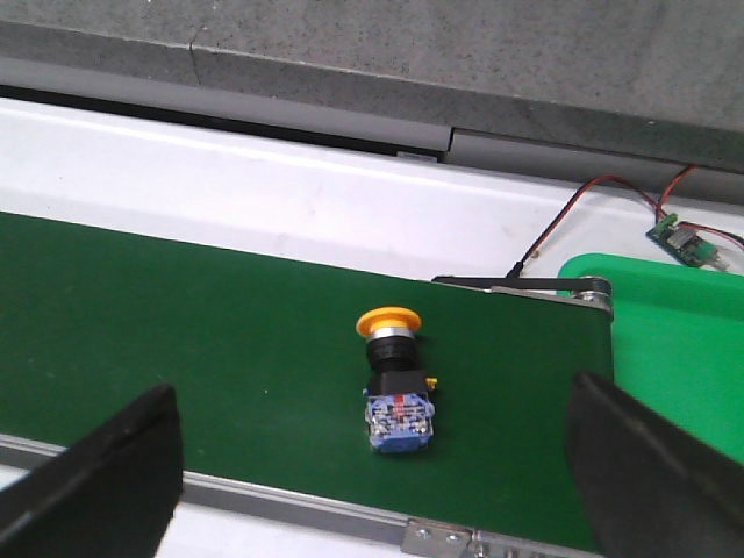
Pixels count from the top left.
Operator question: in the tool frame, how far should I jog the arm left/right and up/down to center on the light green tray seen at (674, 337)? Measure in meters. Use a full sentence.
Aligning the claw with the light green tray seen at (674, 337) in gripper coordinates takes 0.225m to the right and 0.132m down.
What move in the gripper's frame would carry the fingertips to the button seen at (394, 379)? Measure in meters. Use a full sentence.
In the end effector's frame, the offset from the fingertips to the button seen at (394, 379) is 0.010m to the right, 0.094m down and 0.168m forward.
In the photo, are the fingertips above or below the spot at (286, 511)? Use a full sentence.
In the photo, the fingertips are above the spot at (286, 511).
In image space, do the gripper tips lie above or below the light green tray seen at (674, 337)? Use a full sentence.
The gripper tips appear below the light green tray seen at (674, 337) in the photo.
